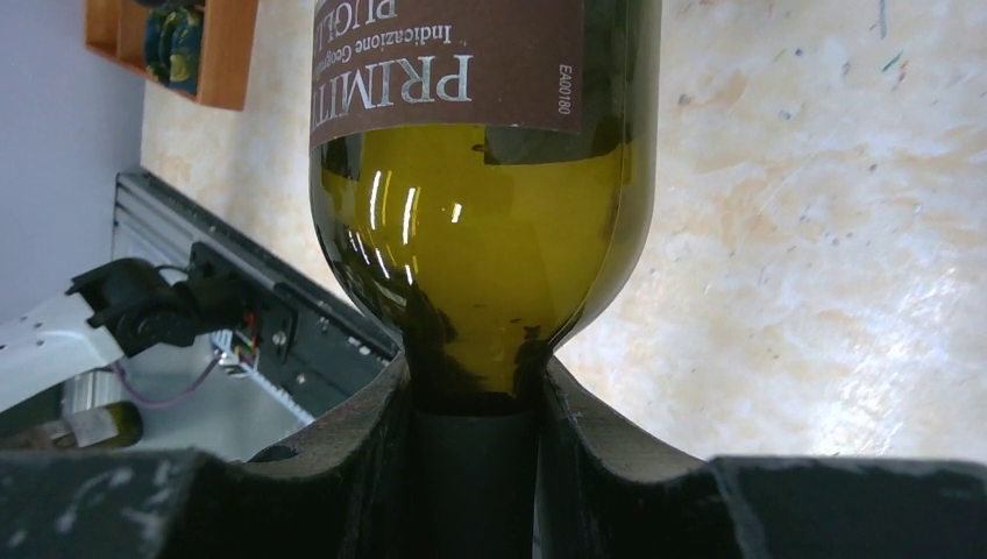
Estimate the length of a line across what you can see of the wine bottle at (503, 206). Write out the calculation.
Actual size ~ 7.4 cm
Opposite edges: (310, 201), (649, 210)
Apparent size = sqrt((649 - 310)**2 + (210 - 201)**2) = 339 px
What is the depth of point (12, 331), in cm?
42.5
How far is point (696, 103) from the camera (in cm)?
31.3
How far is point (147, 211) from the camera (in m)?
0.676
